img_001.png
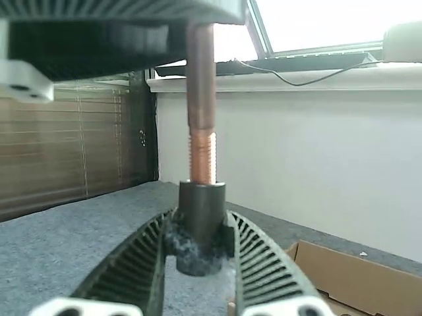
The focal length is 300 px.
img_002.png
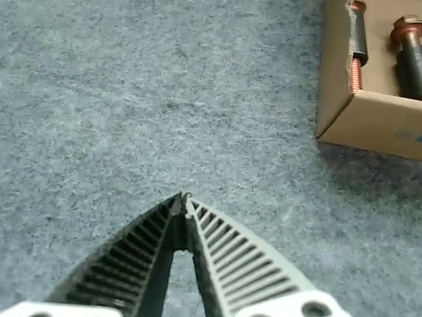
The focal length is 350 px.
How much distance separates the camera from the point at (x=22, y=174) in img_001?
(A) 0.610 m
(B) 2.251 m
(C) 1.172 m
A
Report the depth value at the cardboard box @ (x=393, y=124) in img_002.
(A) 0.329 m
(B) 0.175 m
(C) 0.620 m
B
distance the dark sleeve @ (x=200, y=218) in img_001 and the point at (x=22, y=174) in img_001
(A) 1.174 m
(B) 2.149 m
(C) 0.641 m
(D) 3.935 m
C
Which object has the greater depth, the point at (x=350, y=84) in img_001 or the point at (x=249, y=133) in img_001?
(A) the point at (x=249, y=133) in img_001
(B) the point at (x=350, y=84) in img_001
A
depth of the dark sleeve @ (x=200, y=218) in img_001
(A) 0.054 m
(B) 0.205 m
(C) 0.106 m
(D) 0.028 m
C
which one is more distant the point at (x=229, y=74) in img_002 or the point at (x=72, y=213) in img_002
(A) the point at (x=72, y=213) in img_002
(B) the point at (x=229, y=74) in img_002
B
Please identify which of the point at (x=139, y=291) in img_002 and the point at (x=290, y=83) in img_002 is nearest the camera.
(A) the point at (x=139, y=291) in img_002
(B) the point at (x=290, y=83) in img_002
A
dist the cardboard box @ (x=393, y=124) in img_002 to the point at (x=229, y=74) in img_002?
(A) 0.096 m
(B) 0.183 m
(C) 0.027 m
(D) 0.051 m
A
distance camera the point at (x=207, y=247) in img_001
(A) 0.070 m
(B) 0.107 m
B
